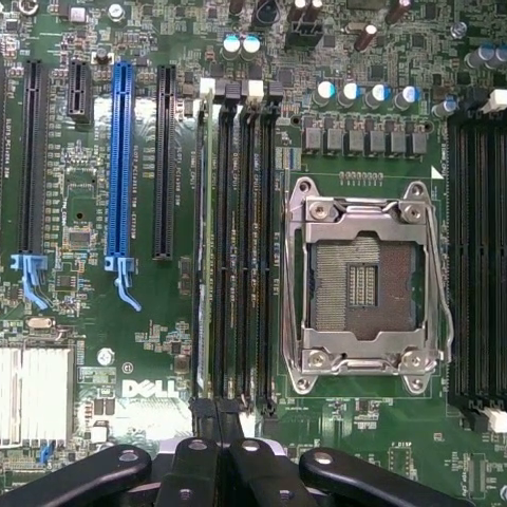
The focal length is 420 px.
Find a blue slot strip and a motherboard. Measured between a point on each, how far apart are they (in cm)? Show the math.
Blue slot strip: pixel (118, 261), depth ≈ 18.7 cm
Motherboard: pixel (161, 205), depth ≈ 19.7 cm
Gap in the image plane ≈ 3.2 cm
Depth gap = 19.7 - 18.7 = 1.0 cm
Straight-line distance = sqrt(gap in the image plane^2 + depth gap^2) = sqrt(3.2^2 + 1.0^2) = 3.4 cm
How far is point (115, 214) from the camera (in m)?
0.192
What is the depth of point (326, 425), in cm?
19.9
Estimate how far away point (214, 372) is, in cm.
19.5
